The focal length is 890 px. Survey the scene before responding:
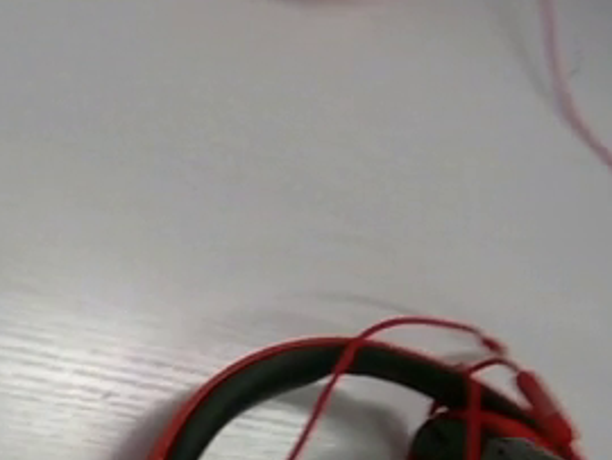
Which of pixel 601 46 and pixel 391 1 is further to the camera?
pixel 601 46

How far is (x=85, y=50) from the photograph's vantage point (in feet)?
1.29

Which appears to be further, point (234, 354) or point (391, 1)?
point (391, 1)

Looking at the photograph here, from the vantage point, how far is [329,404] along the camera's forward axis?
0.39 metres

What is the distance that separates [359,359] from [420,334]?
79mm

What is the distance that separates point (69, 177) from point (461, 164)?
0.22 m

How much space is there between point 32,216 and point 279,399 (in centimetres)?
12.8

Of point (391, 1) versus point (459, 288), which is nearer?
point (459, 288)

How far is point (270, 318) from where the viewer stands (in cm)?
39.1

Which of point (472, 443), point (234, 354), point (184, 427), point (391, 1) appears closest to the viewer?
point (184, 427)

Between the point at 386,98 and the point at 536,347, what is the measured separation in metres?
0.15

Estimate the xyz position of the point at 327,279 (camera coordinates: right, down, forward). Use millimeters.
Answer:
(10, 24, 414)

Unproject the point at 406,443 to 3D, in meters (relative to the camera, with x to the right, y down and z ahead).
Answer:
(0.046, 0.098, 0.403)

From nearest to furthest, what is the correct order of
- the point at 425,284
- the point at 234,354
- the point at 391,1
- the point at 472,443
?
the point at 472,443 < the point at 234,354 < the point at 425,284 < the point at 391,1

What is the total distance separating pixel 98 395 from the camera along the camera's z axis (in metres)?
0.34

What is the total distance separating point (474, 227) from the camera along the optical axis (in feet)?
1.56

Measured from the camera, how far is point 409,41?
50.1 cm

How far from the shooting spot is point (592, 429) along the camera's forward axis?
1.531 feet

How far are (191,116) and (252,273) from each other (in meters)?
0.08

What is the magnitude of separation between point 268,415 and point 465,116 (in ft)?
0.71

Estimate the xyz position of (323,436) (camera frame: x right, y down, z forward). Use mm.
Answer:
(7, 90, 382)

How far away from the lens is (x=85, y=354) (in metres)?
0.34

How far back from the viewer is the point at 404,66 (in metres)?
0.49
